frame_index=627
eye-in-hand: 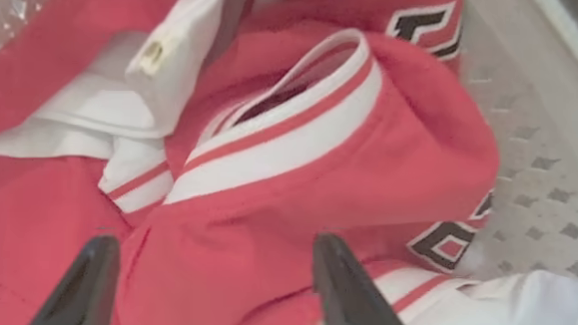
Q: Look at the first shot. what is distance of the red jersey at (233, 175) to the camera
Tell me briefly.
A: 15.4 cm from the camera.
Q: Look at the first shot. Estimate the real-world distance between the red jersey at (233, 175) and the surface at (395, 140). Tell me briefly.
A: Roughly 5.2 cm in a straight line.
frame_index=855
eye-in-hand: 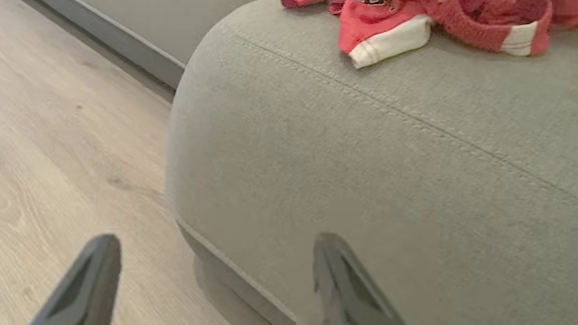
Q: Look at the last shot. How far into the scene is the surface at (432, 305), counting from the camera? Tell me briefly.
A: Approximately 35.3 cm.
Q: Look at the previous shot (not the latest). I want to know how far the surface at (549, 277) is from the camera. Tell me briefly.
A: Close to 18.3 cm.
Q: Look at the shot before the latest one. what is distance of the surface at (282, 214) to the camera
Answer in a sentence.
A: The surface at (282, 214) sits about 15.2 cm away.
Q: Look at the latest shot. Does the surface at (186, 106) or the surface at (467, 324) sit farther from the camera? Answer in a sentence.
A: The surface at (186, 106) is the more distant one.
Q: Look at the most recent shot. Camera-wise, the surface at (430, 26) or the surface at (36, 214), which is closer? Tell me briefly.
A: The surface at (430, 26), it seems.
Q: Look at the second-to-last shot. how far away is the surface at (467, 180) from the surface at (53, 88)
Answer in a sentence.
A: It comes to 14.1 cm.
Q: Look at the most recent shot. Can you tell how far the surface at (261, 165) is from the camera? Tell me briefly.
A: Around 42.5 cm.
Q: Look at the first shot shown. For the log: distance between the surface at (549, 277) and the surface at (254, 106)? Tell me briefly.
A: About 12.2 cm, straight-line.
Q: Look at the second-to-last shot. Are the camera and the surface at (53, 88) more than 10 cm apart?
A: Yep
